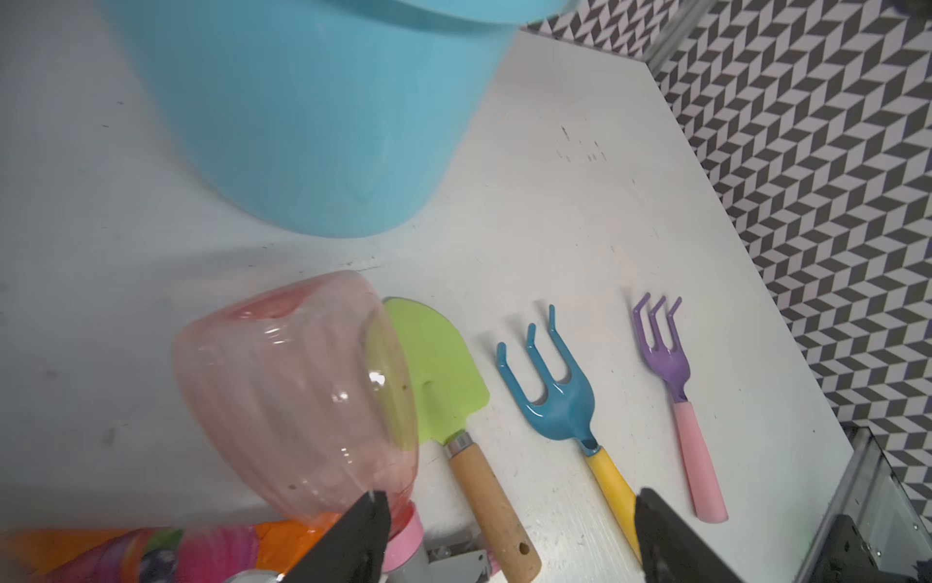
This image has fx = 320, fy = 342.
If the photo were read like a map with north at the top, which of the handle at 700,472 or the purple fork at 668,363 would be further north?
the purple fork
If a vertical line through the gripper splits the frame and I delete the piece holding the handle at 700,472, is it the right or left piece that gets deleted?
right
